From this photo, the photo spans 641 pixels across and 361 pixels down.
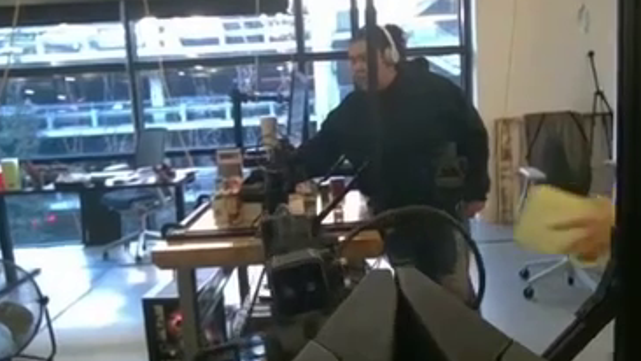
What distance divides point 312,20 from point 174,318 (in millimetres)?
2606

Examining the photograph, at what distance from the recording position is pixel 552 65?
4.189 metres

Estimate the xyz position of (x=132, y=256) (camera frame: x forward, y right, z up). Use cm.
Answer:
(459.5, -150.0, -61.2)

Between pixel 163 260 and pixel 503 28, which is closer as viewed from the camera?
pixel 163 260

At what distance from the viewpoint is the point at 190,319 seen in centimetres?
204.1

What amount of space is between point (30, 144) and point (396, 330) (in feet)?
16.229

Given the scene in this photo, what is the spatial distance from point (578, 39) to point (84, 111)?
12.407ft

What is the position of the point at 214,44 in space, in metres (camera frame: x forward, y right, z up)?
(4.358, -0.795, 1.023)

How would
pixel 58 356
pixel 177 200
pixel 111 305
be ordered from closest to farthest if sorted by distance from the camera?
pixel 58 356
pixel 111 305
pixel 177 200

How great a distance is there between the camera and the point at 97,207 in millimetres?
4465

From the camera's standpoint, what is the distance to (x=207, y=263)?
6.149ft

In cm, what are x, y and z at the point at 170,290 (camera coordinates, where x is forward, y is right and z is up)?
(265.8, -69.3, -51.0)

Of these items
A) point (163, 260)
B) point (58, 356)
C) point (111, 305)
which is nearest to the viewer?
point (163, 260)

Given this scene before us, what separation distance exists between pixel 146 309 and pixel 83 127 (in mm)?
2368

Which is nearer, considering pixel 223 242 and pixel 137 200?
pixel 223 242

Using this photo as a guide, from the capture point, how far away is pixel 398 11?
14.192 feet

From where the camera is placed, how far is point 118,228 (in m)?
4.475

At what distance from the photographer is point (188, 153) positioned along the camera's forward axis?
4.434m

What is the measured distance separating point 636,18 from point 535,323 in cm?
280.8

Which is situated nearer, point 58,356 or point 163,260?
point 163,260

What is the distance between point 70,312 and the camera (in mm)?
3784

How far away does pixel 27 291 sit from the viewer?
327.8 cm

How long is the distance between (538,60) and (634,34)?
155.64 inches
